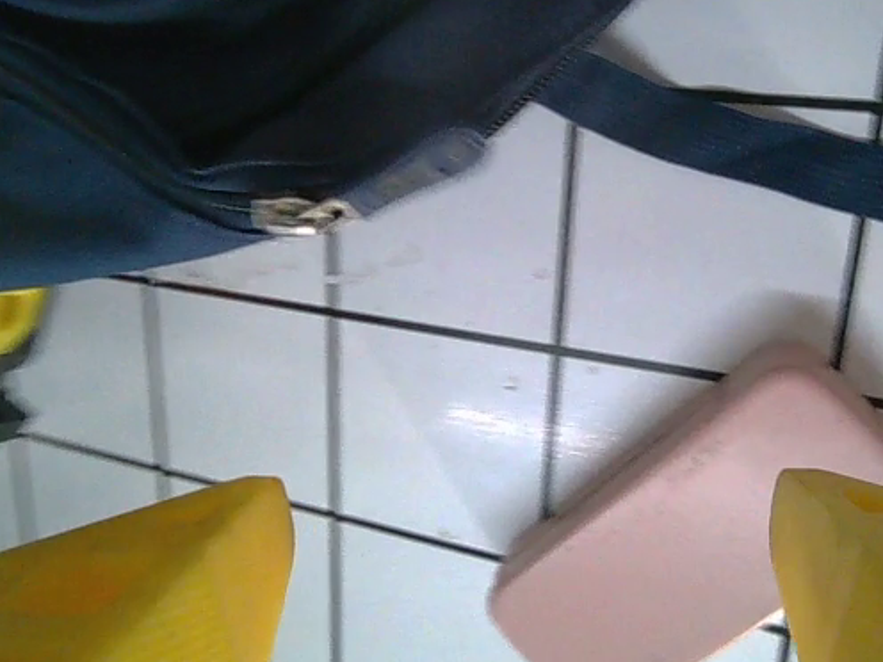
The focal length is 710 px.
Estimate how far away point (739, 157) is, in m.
0.238
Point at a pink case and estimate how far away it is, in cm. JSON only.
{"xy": [709, 527], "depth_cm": 24.2}
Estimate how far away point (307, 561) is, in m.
0.337
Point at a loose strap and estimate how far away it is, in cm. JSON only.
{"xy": [746, 145], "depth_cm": 23.6}
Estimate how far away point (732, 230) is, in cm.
24.5
